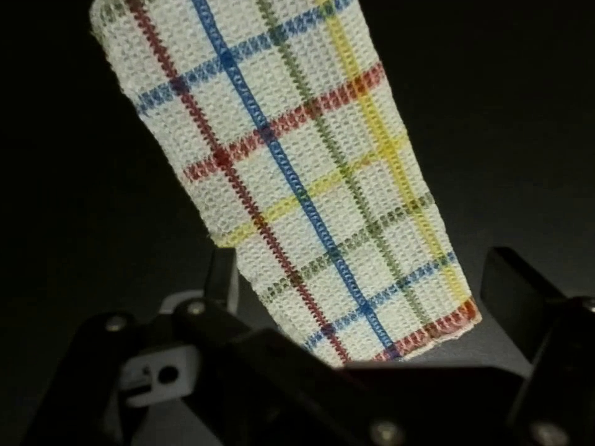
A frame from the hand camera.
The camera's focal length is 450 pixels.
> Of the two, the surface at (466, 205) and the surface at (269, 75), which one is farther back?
The surface at (466, 205) is farther.
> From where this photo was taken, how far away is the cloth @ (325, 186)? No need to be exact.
The cloth @ (325, 186) sits about 27 cm away.
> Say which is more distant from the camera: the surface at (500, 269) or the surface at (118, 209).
I'd go with the surface at (118, 209).
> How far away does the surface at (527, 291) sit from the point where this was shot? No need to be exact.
I'd estimate 13 cm.
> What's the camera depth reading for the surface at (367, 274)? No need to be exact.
Around 29 cm.
